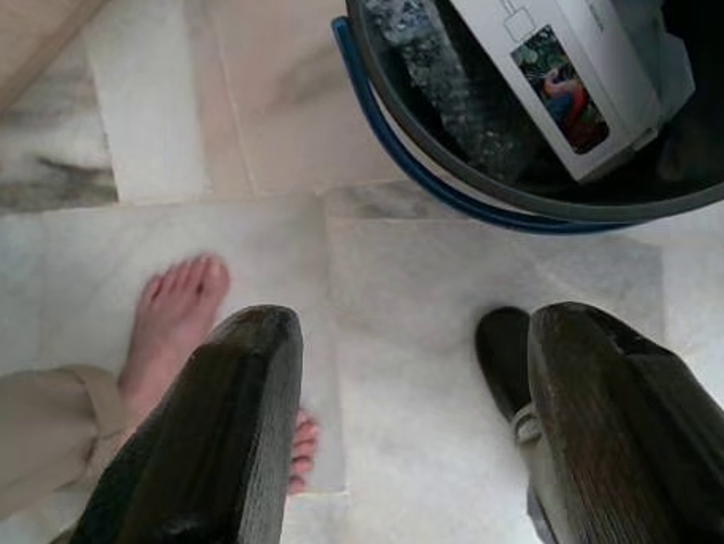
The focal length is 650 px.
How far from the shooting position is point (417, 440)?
25.77 inches

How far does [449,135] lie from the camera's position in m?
0.48

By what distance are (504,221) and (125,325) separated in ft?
1.55

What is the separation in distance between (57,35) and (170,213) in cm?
20.8

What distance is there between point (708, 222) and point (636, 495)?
61.0 cm

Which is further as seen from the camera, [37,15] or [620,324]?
[37,15]

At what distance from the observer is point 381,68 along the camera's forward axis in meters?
0.36

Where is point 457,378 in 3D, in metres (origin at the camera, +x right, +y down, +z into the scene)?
(0.096, 0.108, 0.646)

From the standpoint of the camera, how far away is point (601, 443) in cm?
7.2

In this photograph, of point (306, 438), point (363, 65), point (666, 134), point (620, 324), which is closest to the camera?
point (620, 324)

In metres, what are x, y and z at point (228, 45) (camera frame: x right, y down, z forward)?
(-0.143, -0.243, 0.696)

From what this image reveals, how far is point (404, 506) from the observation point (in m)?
0.66

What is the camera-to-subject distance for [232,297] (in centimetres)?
69.7

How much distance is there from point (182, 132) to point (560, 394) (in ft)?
2.23

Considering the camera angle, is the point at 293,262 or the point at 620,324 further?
the point at 293,262

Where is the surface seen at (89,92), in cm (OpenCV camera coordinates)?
(-30.7, -20.1, 73.0)

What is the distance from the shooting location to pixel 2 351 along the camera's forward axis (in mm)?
785

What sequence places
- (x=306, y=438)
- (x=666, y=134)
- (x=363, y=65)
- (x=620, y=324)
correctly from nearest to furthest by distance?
(x=620, y=324) → (x=363, y=65) → (x=666, y=134) → (x=306, y=438)

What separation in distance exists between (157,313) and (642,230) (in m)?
0.50

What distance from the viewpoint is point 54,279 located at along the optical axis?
2.474 ft

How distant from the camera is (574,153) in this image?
0.54 m

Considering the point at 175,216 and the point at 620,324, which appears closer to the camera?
the point at 620,324

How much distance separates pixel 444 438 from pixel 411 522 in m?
0.10
